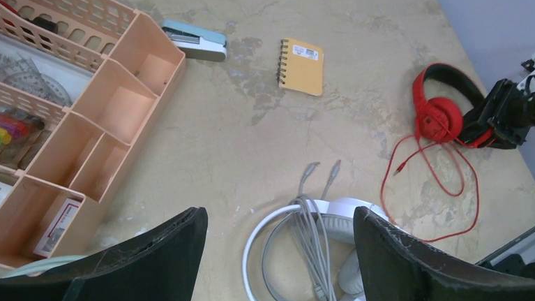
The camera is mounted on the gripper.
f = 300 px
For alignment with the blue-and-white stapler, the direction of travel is left.
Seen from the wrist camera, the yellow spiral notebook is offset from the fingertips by 17mm right.
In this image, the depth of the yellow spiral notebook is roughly 541mm.
